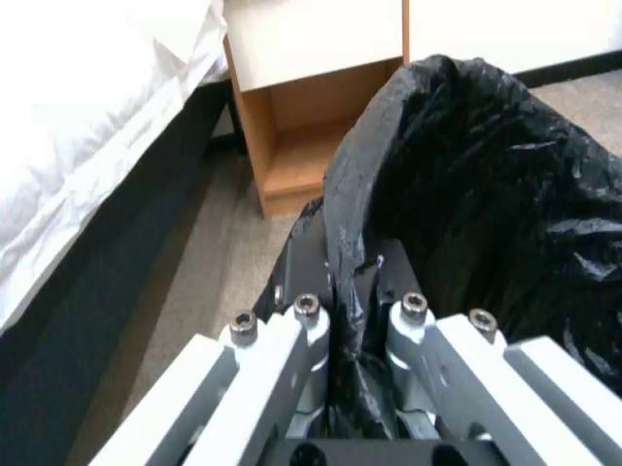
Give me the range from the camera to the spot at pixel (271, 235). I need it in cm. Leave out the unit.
84.0
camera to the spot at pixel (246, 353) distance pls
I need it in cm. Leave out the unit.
8.6
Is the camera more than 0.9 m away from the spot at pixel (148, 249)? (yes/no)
no
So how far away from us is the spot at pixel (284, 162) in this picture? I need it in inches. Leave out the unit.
37.0
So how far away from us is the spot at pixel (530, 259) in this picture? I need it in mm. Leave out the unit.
200
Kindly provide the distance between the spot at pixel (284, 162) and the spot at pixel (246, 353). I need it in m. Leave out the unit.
0.874
